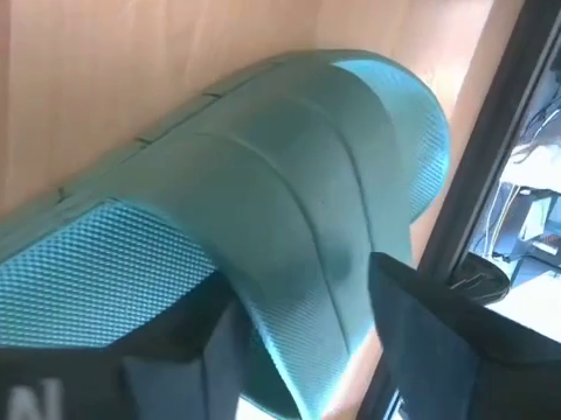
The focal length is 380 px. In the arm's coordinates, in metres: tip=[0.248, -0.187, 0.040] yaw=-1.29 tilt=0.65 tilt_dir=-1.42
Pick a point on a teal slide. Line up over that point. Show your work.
Teal slide: at (291, 222)
Where the gripper would land: (304, 274)
Gap right in the image ≈ -0.006 m
Gap up in the image ≈ 0.019 m
Image right, in the arm's axes = (cos(yaw), sin(yaw)) = (cos(-1.29), sin(-1.29)) = (0.277, -0.961)
Image up, in the arm's axes = (-sin(yaw), cos(yaw)) = (0.961, 0.277)
Move = gap right × image right + gap up × image up = -0.006 × (0.277, -0.961) + 0.019 × (0.961, 0.277) = (0.017, 0.011) m
Goal = tip + move = (0.248, -0.187) + (0.017, 0.011) = (0.265, -0.176) m
Length of the move = √(0.017² + 0.011²) = 0.02025 m
Lined up before moving (within 0.02 m)? 0.02025 ≥ 0.02, so no
